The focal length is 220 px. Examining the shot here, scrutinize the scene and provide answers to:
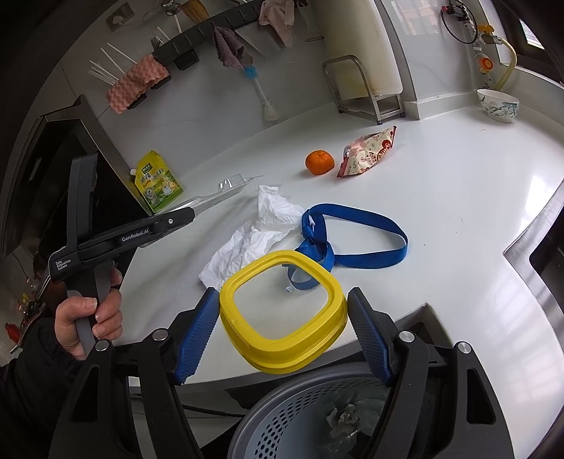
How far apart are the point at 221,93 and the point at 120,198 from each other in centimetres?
43.5

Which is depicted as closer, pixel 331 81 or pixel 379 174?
pixel 379 174

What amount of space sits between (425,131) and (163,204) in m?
0.71

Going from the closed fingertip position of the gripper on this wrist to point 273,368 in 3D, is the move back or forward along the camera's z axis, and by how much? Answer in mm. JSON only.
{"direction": "back", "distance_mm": 36}

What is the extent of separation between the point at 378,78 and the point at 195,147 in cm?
51.3

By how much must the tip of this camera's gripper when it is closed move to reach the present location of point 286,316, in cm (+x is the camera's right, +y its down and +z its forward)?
(0.2, 2.9, 5.3)

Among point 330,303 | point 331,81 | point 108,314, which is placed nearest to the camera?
point 330,303

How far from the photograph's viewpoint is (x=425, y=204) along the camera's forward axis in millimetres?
197

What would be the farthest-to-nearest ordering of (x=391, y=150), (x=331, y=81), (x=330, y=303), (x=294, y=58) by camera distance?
1. (x=331, y=81)
2. (x=294, y=58)
3. (x=391, y=150)
4. (x=330, y=303)

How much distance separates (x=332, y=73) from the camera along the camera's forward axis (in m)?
0.45

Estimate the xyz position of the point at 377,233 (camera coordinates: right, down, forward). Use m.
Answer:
(0.094, -0.008, 0.202)

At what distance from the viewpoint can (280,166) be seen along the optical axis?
1.368 feet

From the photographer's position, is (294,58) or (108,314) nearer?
(108,314)

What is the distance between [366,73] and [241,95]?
0.34m

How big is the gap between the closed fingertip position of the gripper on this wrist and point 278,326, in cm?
6.2

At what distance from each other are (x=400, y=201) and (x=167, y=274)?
1.150ft

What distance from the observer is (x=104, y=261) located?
13.6cm

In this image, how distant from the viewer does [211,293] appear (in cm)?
10.7

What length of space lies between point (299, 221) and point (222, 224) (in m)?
0.15

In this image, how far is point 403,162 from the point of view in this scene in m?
0.26

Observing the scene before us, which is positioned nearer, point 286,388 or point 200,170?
point 286,388

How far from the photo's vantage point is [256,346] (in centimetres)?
9.1

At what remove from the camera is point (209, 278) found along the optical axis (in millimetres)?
245

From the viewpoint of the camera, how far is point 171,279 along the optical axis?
0.980 feet

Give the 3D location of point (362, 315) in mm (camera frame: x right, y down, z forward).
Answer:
(36, 34, 90)

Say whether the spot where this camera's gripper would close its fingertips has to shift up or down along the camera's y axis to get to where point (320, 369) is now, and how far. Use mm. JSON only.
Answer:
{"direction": "down", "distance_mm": 95}

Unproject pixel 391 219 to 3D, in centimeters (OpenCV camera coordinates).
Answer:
(11.3, -2.3, 20.7)
